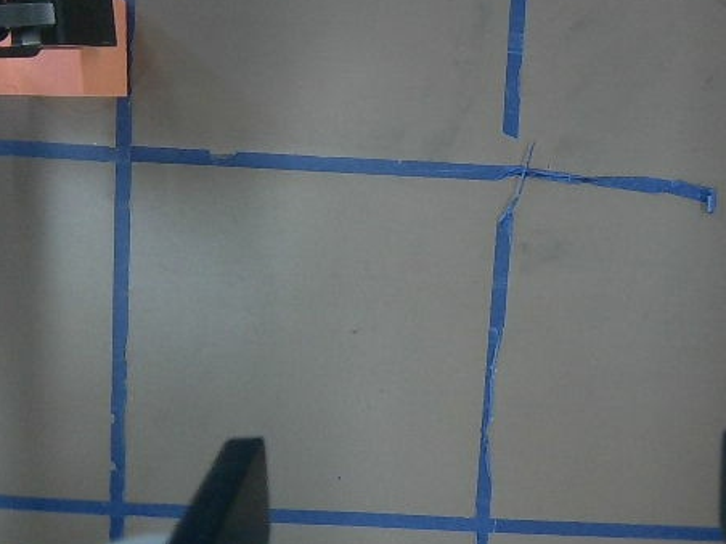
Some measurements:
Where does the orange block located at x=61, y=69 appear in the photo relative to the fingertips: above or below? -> above
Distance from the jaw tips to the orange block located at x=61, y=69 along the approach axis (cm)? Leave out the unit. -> 25.8
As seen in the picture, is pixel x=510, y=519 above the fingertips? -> no
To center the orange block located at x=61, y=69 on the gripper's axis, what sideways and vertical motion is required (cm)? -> 21.9 left, then 9.4 up
